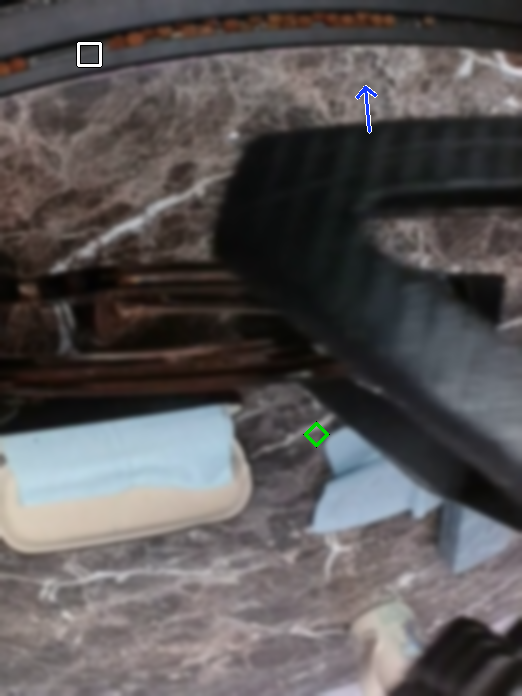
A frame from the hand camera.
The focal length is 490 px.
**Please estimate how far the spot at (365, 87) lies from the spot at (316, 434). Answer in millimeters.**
216 millimeters

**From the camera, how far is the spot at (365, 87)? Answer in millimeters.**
226 millimeters

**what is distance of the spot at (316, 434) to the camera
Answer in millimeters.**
320 millimeters

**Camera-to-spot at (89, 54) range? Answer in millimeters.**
188 millimeters

